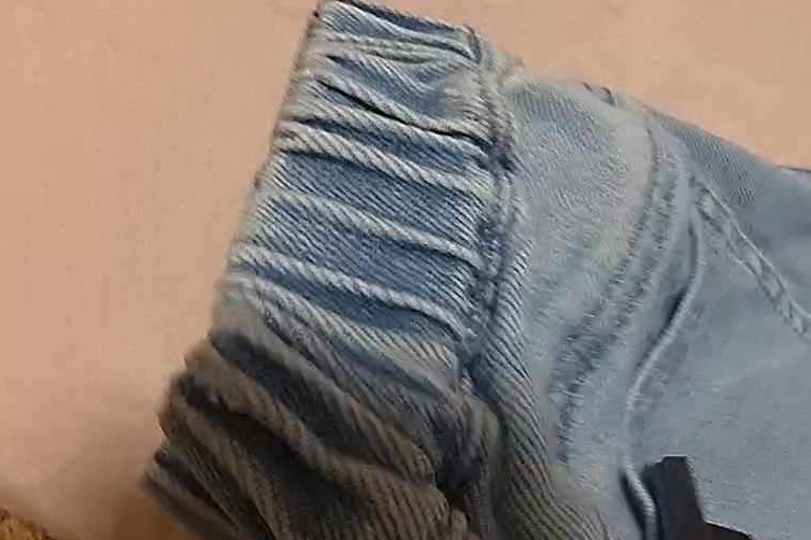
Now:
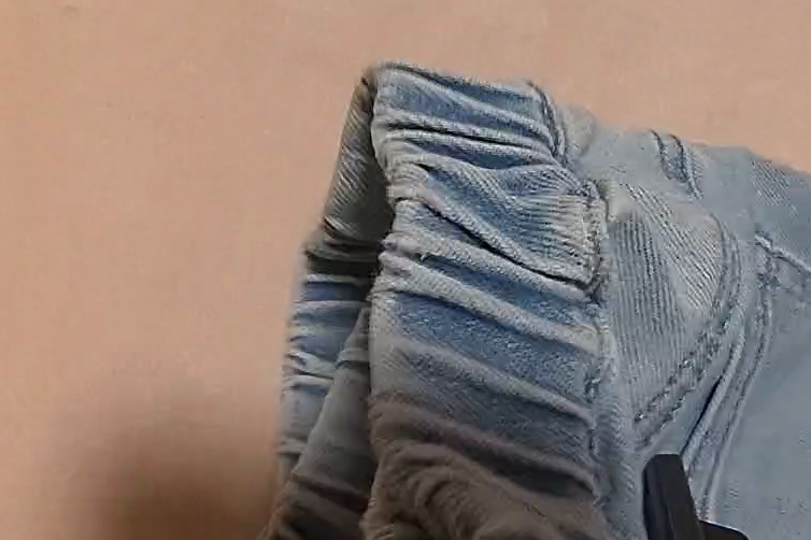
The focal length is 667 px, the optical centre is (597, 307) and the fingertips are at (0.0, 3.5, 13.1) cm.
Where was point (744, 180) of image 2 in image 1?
[670, 141]
